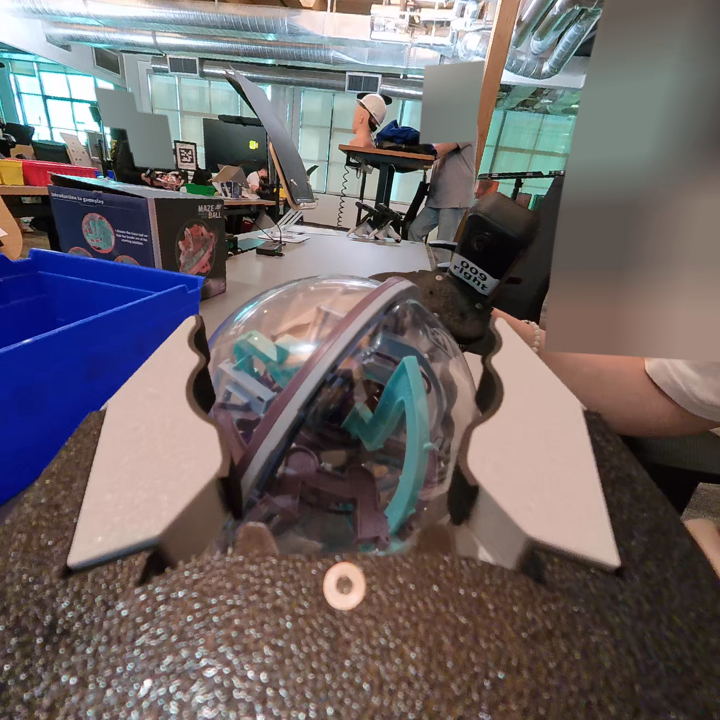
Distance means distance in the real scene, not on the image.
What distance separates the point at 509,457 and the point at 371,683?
49 mm

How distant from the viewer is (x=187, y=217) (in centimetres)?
50.6

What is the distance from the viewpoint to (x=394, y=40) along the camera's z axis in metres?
4.523

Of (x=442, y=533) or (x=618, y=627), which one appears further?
(x=442, y=533)

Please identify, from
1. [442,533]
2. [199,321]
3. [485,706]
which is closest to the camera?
[485,706]

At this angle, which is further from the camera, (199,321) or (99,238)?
(99,238)

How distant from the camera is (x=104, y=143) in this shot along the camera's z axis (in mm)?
3660

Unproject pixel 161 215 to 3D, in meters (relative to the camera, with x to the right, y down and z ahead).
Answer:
(-0.273, -0.201, 0.460)

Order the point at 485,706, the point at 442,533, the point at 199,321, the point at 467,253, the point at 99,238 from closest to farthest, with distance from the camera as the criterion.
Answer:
the point at 485,706 < the point at 199,321 < the point at 442,533 < the point at 467,253 < the point at 99,238

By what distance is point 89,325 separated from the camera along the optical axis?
0.232m

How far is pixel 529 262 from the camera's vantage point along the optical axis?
1213 millimetres

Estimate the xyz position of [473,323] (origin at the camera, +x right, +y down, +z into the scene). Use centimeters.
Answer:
(8.8, -3.0, 27.6)

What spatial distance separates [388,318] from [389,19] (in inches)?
243.01

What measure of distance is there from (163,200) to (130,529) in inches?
20.46

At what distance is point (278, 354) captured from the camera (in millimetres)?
140

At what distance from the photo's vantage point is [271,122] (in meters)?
1.239

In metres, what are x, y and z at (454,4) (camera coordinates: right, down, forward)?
(1.081, -4.102, 3.878)

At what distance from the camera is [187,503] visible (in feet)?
0.211

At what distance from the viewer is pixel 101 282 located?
1.221 feet

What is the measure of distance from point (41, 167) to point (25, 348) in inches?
84.25

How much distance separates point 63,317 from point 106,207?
0.166m

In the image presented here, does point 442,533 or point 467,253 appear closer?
point 442,533

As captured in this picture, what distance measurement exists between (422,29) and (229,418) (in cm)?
633.7
